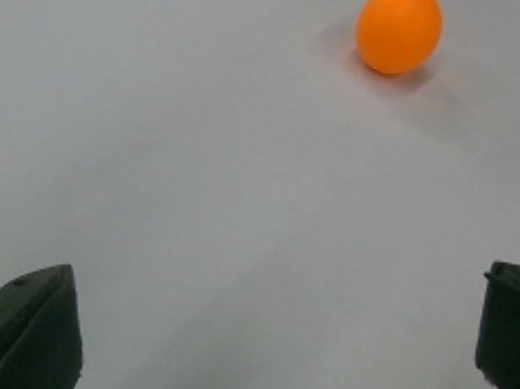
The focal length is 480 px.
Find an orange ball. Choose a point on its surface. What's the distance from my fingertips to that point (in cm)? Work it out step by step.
Where the fingertips would meet: pixel (272, 290), depth ≈ 11.4 cm
Orange ball: pixel (398, 21), depth ≈ 21.9 cm
Ahead = object depth - fingertip depth = 21.9 - 11.4 = 10.5 cm
Right of the fingertips ≈ 6.7 cm
Down from the fingertips ≈ -11.6 cm
Straight-line distance = √(ahead² + right² + down²) = √(10.5² + 6.7² + (-11.6)²) = 17.0 cm
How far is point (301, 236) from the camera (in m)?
0.191
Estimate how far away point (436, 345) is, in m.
0.173
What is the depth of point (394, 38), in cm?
22.3
